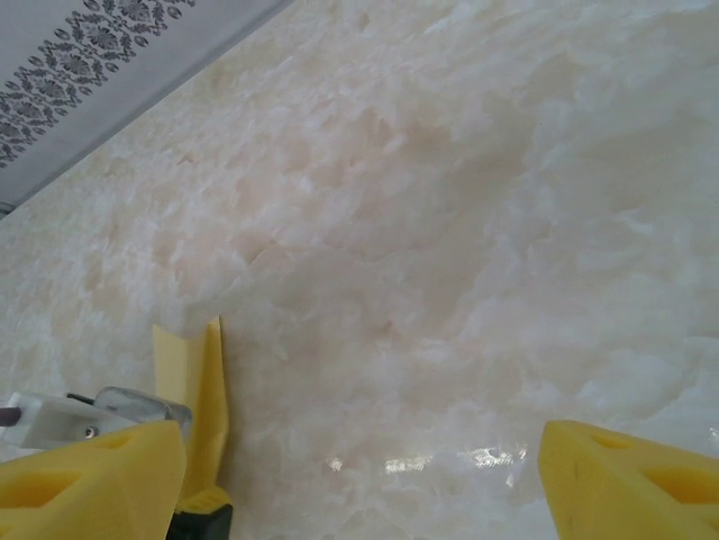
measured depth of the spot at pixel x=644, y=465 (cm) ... 6.9
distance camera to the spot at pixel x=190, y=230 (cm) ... 41.5
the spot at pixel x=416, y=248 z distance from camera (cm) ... 28.1
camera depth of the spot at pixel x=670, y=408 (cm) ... 19.1
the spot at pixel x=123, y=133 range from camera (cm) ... 55.1
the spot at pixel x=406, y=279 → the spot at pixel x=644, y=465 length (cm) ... 21.1
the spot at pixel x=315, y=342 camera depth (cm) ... 30.2
